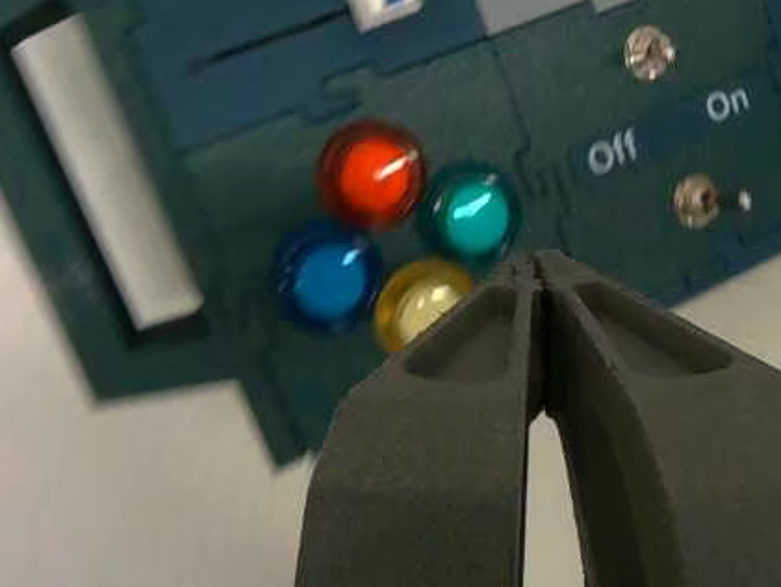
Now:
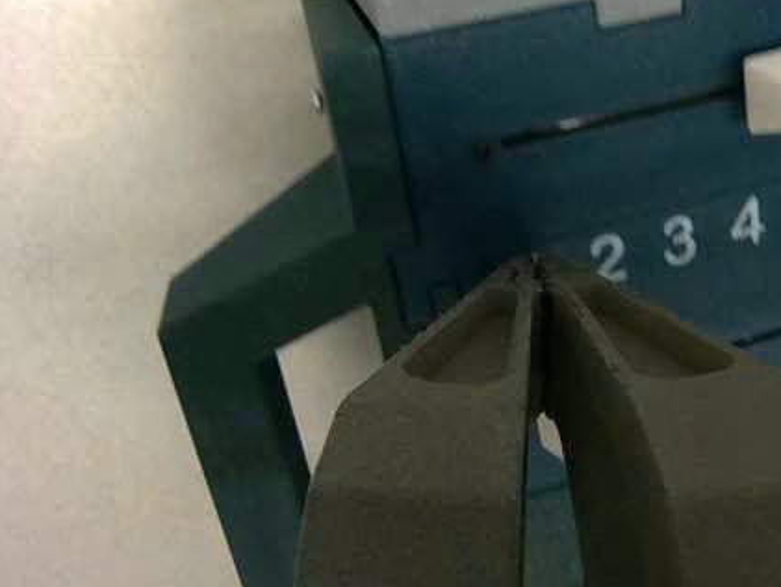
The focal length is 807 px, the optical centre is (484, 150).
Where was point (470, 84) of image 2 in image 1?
out of view
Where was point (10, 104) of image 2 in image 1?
out of view
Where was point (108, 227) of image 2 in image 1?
out of view
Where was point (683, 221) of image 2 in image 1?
out of view
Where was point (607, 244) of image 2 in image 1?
out of view
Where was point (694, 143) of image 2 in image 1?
out of view
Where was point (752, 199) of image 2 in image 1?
out of view
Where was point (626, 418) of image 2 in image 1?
on the gripper
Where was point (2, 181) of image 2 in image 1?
out of view
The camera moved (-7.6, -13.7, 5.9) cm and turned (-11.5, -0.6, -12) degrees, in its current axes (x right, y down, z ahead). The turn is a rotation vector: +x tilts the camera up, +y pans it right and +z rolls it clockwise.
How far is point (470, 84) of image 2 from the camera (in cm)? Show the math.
Match in image 1: out of view, so can't triangulate
Depth ≈ 13.7 cm
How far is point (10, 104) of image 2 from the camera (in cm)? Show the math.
Match in image 1: out of view, so can't triangulate
Depth ≈ 20.1 cm
